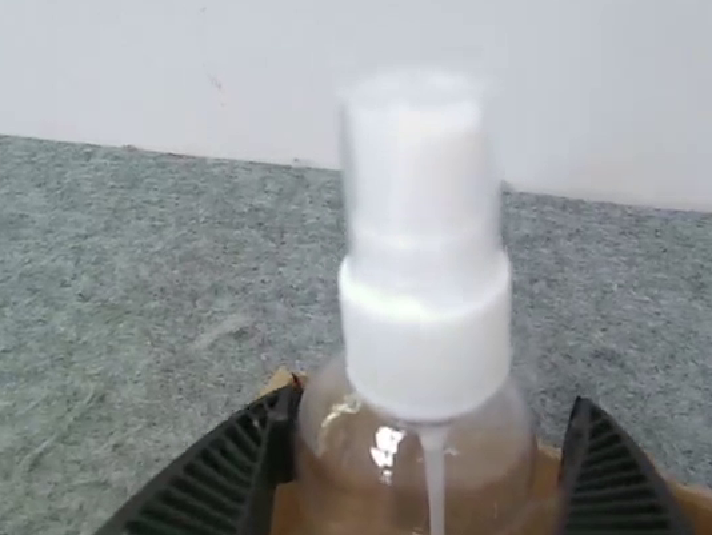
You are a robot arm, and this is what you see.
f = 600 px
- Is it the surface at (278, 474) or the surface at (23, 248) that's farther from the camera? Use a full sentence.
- Of the surface at (278, 474) and the surface at (23, 248), the more distant from the viewpoint is the surface at (23, 248).
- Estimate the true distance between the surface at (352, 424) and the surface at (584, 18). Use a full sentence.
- A string stretched from the surface at (352, 424) to the surface at (584, 18) would measure 21.4 centimetres.
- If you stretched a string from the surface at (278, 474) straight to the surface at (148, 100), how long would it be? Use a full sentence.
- In the real scene, the surface at (278, 474) and the surface at (148, 100) are separated by 25.7 centimetres, point to point.
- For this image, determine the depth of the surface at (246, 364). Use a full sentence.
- The surface at (246, 364) sits 22.7 centimetres from the camera.
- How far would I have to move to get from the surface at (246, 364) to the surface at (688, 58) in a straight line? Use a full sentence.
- The surface at (246, 364) and the surface at (688, 58) are 21.6 centimetres apart.
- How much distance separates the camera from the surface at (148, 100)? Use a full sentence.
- The surface at (148, 100) appears at a camera distance of 31.6 centimetres.
